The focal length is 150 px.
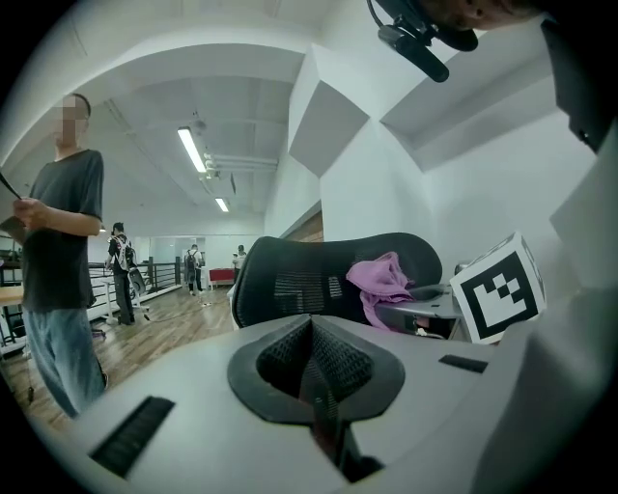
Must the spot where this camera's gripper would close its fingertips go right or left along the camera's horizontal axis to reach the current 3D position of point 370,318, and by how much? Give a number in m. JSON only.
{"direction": "right", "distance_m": 0.081}

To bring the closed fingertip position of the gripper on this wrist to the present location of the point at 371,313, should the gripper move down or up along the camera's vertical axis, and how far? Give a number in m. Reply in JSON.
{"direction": "down", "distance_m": 0.044}

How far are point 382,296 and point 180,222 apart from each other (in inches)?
232.27

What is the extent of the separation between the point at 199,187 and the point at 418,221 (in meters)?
4.857

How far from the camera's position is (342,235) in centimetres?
56.9

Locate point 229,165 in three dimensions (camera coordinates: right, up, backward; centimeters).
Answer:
(-150.2, 152.8, -231.5)

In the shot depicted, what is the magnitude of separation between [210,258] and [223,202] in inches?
74.69

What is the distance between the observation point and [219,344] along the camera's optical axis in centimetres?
6.4

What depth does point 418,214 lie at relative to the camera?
13.95 inches

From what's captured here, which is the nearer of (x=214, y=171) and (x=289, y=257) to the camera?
(x=289, y=257)

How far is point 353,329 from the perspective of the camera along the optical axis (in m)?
0.084

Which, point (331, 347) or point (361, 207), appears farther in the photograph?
point (361, 207)

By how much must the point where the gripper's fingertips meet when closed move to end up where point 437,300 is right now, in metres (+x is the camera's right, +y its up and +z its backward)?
(0.140, -0.009, -0.022)

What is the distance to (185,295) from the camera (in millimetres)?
3621

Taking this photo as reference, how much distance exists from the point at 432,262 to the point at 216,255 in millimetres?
5299

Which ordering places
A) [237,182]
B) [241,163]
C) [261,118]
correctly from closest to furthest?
[261,118]
[241,163]
[237,182]

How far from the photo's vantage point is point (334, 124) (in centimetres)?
43.6

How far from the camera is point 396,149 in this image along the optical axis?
0.355 meters

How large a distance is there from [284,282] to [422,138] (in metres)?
0.629

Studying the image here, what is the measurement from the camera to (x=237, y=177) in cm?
310.8

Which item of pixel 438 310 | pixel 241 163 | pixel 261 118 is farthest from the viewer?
pixel 241 163

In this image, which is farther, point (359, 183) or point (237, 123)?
point (237, 123)

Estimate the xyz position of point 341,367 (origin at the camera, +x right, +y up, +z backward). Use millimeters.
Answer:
(19, -72, -72)

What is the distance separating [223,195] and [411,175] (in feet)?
13.814

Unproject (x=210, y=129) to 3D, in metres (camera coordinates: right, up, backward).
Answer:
(-1.657, 1.973, -1.769)

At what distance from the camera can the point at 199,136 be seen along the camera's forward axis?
1.828 metres

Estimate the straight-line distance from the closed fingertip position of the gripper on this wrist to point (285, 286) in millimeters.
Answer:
86
